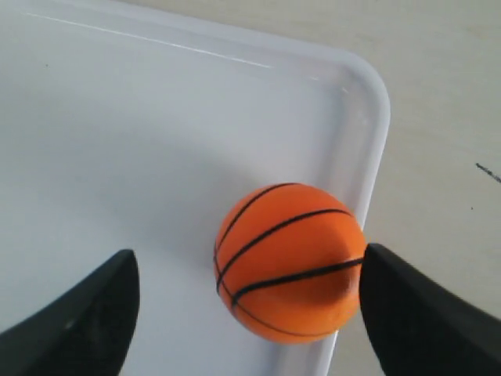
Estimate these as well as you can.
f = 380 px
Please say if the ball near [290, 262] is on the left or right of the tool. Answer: Right, that's it.
